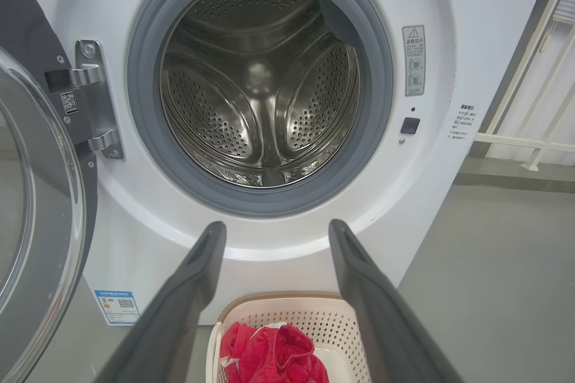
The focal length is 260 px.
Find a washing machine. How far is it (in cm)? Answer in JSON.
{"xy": [149, 118], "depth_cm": 33.0}
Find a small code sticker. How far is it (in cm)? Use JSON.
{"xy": [116, 301], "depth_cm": 48.1}
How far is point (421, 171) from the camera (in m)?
0.386
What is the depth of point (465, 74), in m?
0.311
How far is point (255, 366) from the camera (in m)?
0.436
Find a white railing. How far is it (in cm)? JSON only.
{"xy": [533, 136], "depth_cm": 131.3}
